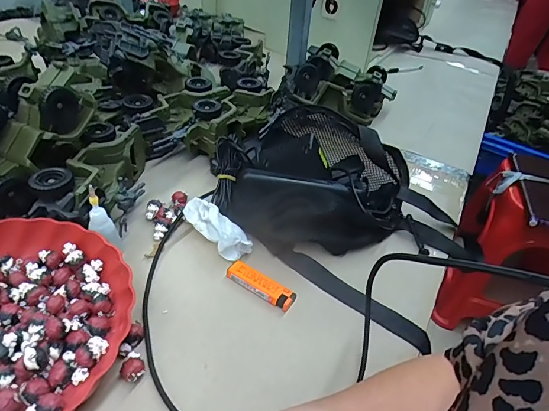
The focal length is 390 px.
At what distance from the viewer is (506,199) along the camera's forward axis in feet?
3.560

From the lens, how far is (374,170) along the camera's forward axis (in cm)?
56.8

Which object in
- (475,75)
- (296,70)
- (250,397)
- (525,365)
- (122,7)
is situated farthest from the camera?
(475,75)

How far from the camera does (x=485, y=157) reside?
1331mm

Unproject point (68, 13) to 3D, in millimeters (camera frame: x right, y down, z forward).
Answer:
(-379, -353, 713)

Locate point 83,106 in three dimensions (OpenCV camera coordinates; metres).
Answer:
(-0.243, -0.126, 0.495)

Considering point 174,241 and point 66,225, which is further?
point 174,241

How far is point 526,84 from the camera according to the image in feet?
4.498

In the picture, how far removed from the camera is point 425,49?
4.023ft

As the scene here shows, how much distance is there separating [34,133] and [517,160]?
1222 millimetres

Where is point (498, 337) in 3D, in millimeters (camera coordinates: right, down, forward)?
(169, 100, 294)

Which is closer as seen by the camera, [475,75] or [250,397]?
[250,397]

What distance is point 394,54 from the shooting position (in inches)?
46.34

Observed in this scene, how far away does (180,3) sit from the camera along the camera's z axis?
1.301 meters

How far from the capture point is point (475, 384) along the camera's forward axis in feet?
0.760

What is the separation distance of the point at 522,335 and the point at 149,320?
322mm

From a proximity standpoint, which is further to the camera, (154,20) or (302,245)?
(154,20)

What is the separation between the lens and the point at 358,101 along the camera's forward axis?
73.8cm

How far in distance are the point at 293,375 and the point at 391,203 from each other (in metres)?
0.269

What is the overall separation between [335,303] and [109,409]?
24.1 centimetres

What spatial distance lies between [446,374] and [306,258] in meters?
0.196

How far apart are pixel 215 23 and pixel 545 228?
1.017 meters

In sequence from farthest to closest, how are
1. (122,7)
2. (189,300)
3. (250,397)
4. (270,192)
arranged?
(122,7) > (270,192) > (189,300) > (250,397)
